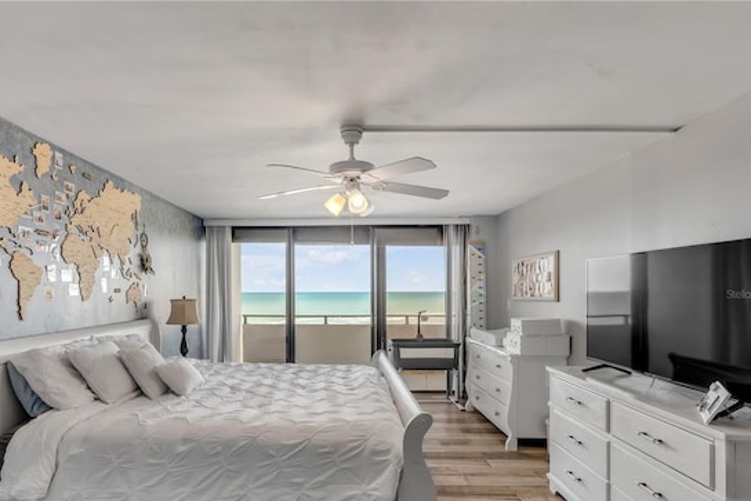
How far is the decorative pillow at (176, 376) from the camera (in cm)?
303.1
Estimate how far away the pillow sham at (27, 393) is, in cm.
249.0
